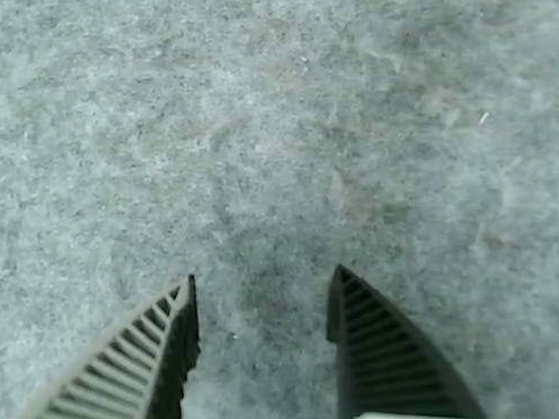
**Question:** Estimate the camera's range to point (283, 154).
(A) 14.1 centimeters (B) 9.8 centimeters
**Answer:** A

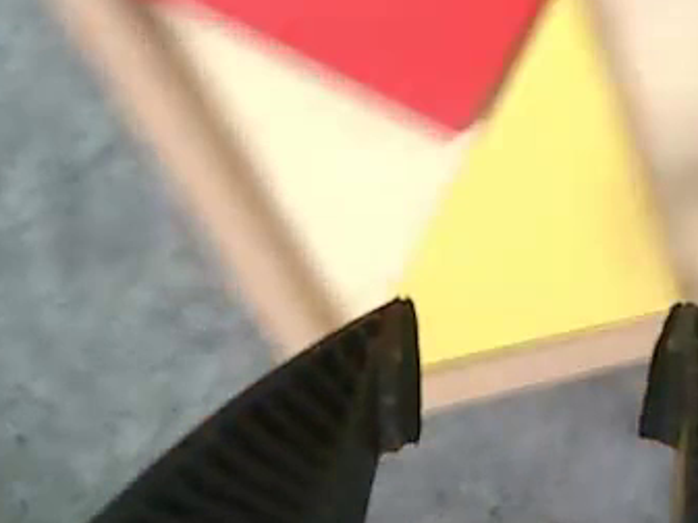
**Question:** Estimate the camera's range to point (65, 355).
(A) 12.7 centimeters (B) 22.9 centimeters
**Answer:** B

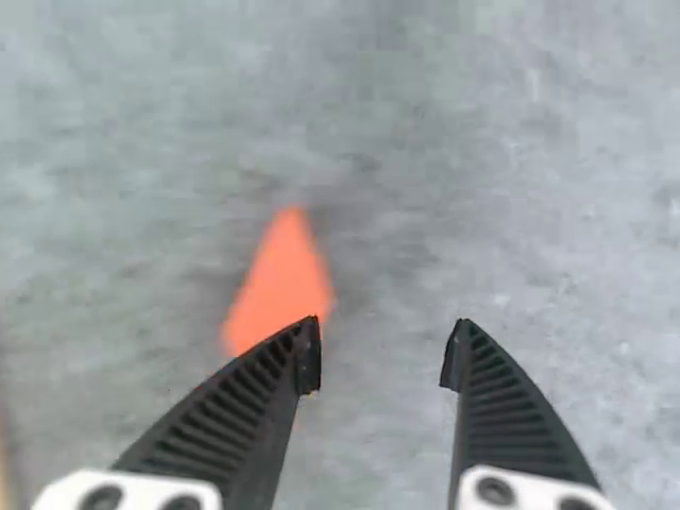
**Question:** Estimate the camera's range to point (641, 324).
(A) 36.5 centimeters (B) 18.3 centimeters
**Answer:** B

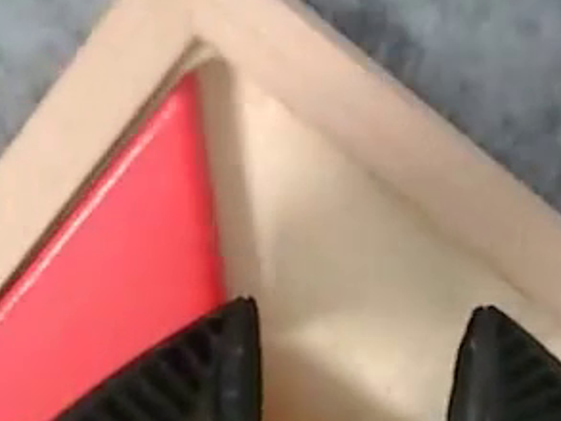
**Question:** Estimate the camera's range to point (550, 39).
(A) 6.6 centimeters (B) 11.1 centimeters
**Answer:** B

